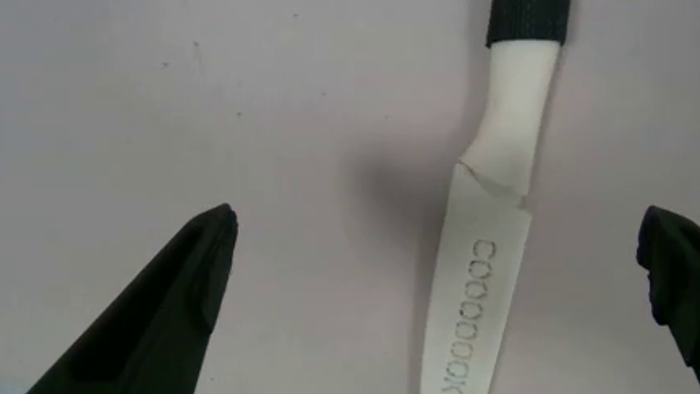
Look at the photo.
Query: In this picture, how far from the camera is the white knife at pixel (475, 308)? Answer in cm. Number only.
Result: 16.5
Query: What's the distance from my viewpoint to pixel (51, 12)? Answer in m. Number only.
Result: 0.181
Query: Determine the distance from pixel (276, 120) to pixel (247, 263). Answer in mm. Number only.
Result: 48
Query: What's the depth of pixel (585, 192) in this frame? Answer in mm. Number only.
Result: 155
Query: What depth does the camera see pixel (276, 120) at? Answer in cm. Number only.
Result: 17.1
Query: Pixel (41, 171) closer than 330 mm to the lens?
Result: Yes
